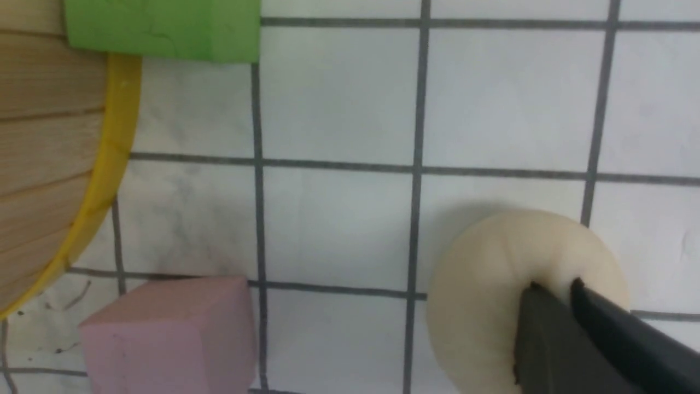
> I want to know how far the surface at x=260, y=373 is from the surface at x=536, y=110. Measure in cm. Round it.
Straight line: 12 centimetres.
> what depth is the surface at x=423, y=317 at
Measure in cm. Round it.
Looks like 16 centimetres.
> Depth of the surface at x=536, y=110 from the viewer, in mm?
Roughly 138 millimetres.
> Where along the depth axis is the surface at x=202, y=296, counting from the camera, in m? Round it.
0.14 metres.
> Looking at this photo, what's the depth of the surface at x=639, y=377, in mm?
The camera is 80 millimetres from the surface at x=639, y=377.
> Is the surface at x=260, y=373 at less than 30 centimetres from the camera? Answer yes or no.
yes
